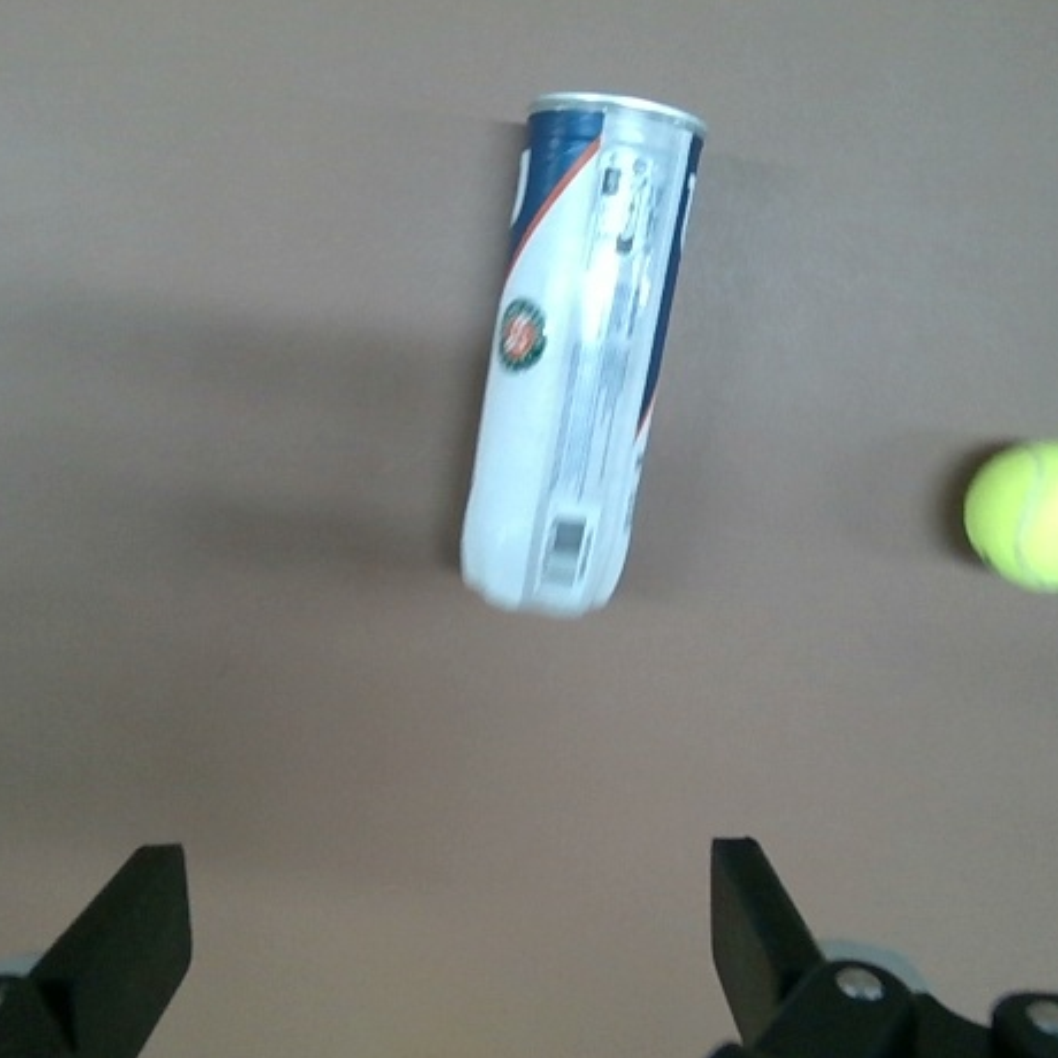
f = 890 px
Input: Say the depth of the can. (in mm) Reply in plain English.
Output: I'd estimate 338 millimetres.
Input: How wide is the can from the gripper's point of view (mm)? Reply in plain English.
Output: I'd put it at 70 millimetres.
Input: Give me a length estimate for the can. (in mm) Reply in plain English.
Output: Approximately 208 millimetres.
